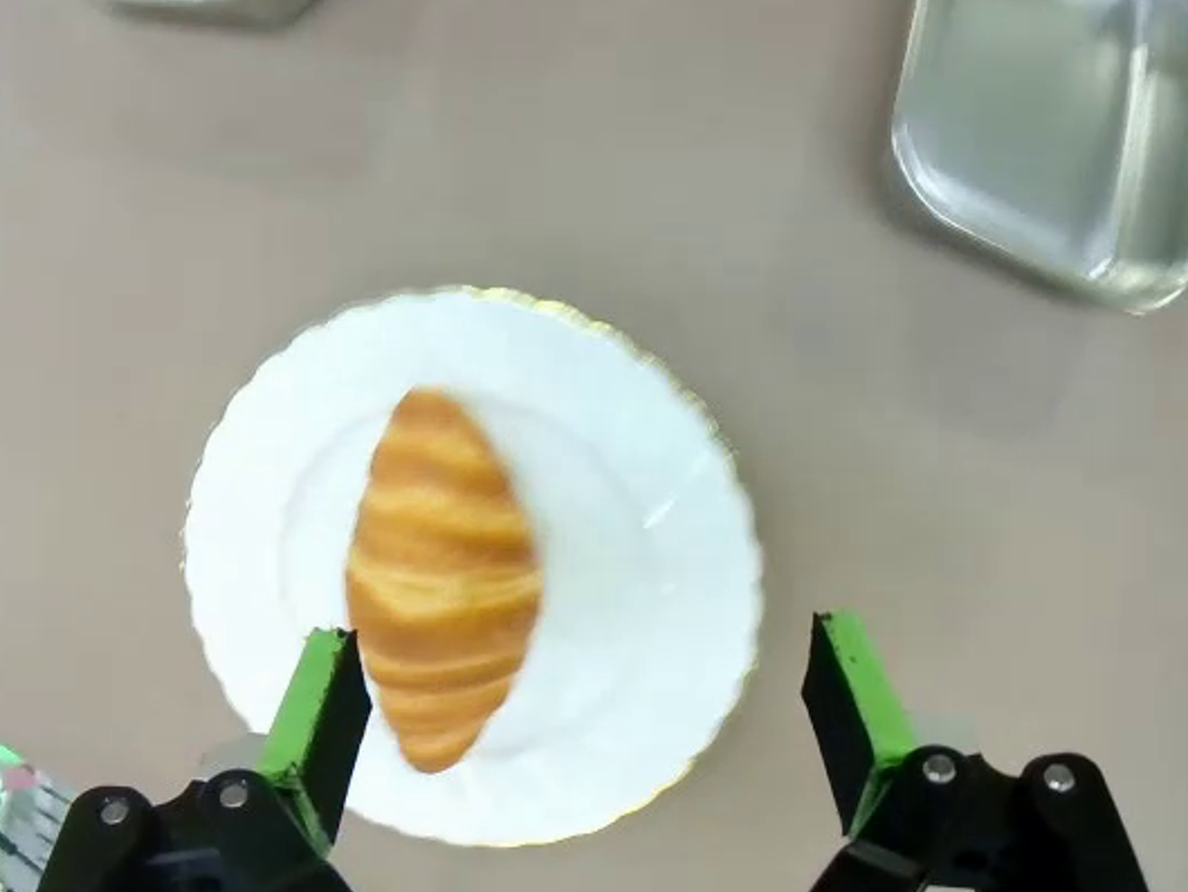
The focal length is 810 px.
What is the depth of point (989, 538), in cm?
28.6
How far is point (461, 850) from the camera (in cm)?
32.5
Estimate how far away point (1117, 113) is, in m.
0.260
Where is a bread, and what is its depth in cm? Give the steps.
Location: (436, 574)
Opposite edges: (346, 562), (539, 606)
Size in pixels = sqrt((539 - 346)^2 + (606 - 562)^2) = 198 px
Real size ≈ 6.9 cm
Distance from the camera = focal length * real size / size in pixels = 810 * 6.9 / 198 = 28.2 cm
